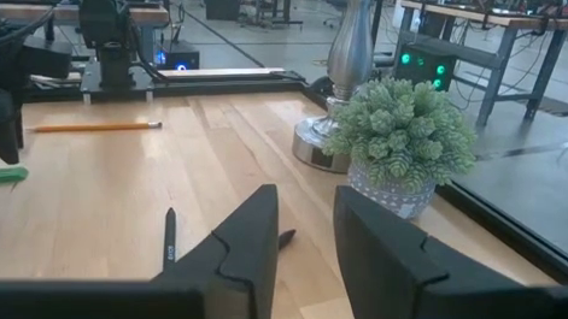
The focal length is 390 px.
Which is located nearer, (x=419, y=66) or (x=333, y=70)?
(x=333, y=70)

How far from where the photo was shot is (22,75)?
0.383m

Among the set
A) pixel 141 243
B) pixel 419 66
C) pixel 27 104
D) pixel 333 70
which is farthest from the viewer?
pixel 419 66

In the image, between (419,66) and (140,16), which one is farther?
(419,66)

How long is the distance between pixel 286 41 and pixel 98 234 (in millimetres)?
4158

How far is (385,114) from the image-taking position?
375 mm

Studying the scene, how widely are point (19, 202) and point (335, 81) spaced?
1.327 ft

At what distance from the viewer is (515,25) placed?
2676 millimetres

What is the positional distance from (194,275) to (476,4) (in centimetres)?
345.3

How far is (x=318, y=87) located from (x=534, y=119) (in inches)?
136.93

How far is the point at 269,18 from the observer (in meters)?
4.793

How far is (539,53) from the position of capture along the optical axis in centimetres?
366.9

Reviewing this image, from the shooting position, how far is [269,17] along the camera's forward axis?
4775 millimetres

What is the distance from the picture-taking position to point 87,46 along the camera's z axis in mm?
651

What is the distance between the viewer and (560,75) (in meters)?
4.847

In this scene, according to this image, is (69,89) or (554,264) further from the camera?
(69,89)

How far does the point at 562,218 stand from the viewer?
7.012ft

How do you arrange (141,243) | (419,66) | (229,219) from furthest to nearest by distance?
(419,66), (141,243), (229,219)

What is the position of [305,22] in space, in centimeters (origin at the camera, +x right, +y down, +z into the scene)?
(26.9, -174.8, 491.8)

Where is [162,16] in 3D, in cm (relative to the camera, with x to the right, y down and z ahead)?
(-62.3, -73.3, 193.4)

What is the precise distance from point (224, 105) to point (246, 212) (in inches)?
26.59

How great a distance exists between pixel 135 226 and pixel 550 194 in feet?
8.599

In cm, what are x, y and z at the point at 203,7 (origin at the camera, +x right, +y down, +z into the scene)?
(-96.0, -179.9, 450.7)
